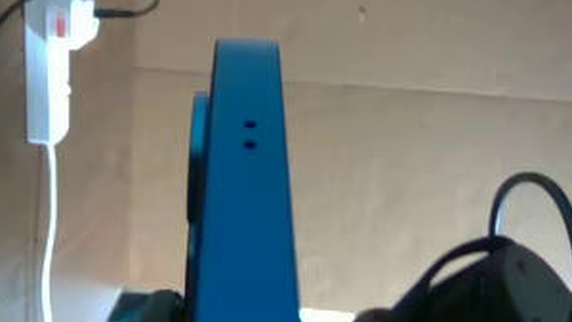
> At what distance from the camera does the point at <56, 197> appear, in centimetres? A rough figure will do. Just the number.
69
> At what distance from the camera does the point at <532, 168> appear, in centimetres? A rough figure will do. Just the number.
99
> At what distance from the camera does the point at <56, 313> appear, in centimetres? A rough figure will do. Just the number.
72
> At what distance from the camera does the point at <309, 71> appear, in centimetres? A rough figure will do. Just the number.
97
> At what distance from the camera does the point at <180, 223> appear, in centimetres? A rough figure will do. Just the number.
107
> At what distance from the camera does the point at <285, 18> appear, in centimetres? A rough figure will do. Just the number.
95
